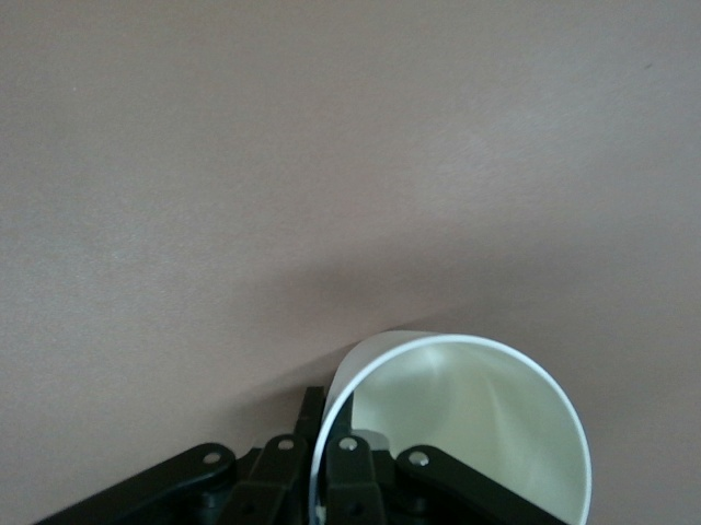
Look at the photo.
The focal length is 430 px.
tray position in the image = Tray not found
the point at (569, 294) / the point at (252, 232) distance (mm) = 160
